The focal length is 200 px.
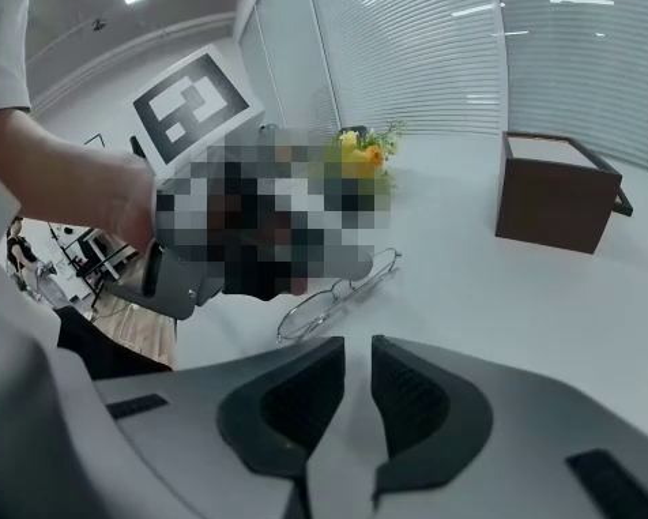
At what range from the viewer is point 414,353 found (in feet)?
0.276

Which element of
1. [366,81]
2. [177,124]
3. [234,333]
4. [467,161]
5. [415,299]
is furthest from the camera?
[366,81]

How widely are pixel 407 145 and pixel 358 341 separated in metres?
0.757

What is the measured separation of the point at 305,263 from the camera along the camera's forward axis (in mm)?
135

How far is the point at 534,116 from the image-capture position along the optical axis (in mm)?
364

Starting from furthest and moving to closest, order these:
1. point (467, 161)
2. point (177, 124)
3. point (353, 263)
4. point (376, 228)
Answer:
point (467, 161), point (376, 228), point (353, 263), point (177, 124)

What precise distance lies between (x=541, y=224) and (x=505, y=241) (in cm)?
4.6

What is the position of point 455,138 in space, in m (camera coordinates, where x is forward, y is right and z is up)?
(0.606, 0.491, 0.461)

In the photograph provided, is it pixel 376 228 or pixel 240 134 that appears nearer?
pixel 240 134

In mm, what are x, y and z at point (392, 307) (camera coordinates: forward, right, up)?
(180, 62, -45)

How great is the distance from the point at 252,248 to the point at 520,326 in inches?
8.12

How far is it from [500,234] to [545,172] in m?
0.090

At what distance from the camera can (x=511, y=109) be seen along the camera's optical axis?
0.418 m

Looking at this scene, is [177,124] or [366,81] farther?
[366,81]

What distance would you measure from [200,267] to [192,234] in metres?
0.031

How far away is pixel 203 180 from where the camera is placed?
9.2cm

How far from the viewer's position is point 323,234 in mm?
129

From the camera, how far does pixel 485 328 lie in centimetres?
13.1

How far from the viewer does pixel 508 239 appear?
18.4cm

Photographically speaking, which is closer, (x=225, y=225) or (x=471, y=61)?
(x=225, y=225)

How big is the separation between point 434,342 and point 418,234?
0.486ft

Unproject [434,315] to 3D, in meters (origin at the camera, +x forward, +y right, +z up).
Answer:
(0.158, 0.093, -0.050)

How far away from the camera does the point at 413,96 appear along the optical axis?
0.713m
